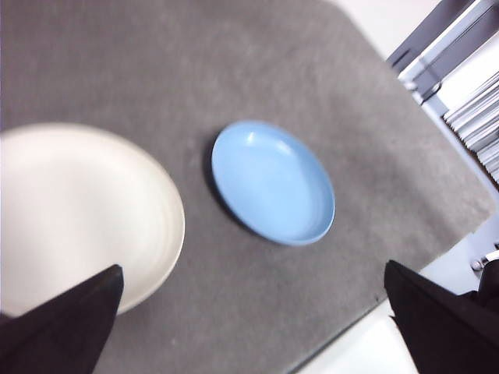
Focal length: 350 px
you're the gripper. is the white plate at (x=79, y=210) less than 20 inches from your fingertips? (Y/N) Y
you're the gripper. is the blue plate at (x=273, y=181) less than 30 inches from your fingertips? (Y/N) Y
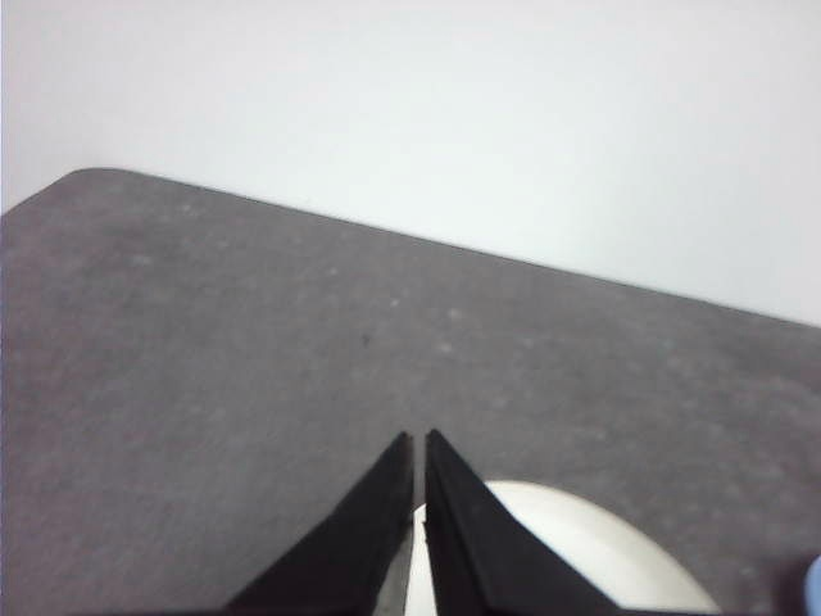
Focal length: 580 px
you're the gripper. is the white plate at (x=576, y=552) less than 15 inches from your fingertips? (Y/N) Y
